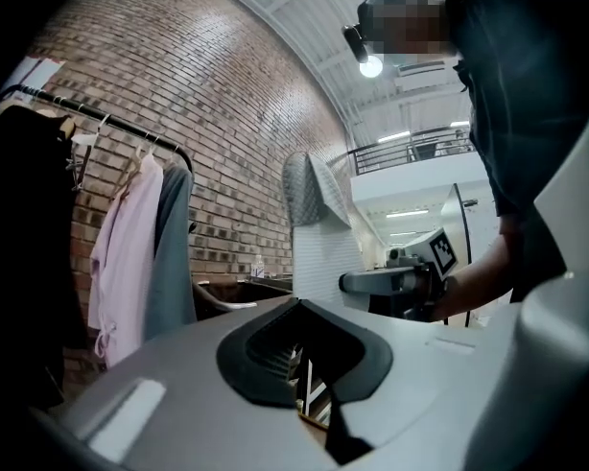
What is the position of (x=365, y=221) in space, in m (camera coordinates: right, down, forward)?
(2.125, -0.427, 4.082)

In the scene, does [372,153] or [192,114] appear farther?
[372,153]

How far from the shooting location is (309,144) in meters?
1.676

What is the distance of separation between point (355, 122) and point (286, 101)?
12.451 ft

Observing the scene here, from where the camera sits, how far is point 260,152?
100.2 centimetres

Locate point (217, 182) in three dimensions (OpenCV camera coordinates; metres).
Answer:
(-0.434, -0.293, 0.730)

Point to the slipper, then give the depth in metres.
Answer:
[312,202], 0.203 metres

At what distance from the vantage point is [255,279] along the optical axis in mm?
774

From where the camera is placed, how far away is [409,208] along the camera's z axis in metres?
3.320

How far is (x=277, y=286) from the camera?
65.5 cm

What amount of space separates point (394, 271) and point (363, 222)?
13.412 feet

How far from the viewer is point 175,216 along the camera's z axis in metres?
0.223

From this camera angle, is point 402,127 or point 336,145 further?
point 402,127

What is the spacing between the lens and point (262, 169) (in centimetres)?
101.3

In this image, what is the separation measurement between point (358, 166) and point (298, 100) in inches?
92.00

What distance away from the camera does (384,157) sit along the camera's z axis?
2965mm

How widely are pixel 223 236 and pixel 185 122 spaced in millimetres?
688

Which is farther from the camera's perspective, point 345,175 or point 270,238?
point 345,175
